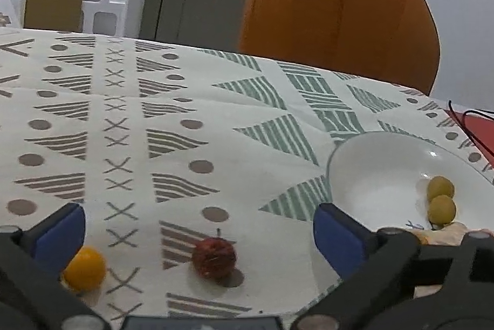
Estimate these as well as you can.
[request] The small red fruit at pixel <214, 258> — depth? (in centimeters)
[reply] 21.7 centimeters
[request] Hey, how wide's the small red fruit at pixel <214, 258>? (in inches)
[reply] 1.0 inches
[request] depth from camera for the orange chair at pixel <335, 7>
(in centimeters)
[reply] 75.0 centimeters
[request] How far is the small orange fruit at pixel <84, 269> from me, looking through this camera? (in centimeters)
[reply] 19.1 centimeters
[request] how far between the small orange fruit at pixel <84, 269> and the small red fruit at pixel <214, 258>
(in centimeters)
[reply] 7.2 centimeters
